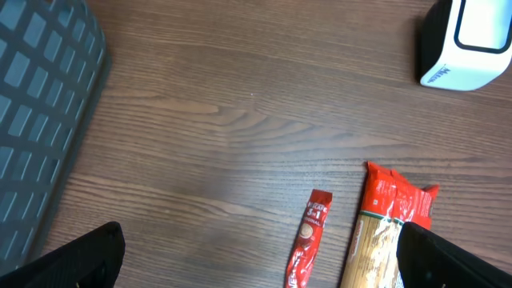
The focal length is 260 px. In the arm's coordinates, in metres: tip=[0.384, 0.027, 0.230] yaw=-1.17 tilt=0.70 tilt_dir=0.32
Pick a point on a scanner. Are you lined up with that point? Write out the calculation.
Scanner: pixel (468, 43)
Going straight down, the gripper lands at: (243, 218)
Error right in the image ≈ 0.274 m
Error up in the image ≈ 0.212 m
Image right, in the arm's axes = (cos(yaw), sin(yaw)) = (cos(-1.17), sin(-1.17)) = (0.390, -0.921)
Image up, in the arm's axes = (-sin(yaw), cos(yaw)) = (0.921, 0.390)
Move = error right × image right + error up × image up = 0.274 × (0.390, -0.921) + 0.212 × (0.921, 0.390) = (0.302, -0.170) m
Goal = tip + move = (0.384, 0.027) + (0.302, -0.170) = (0.686, -0.143) m
Length of the move = √(0.302² + (-0.170)²) = 0.347 m
Lined up (within 0.02 m)? 0.347 ≥ 0.02, so no
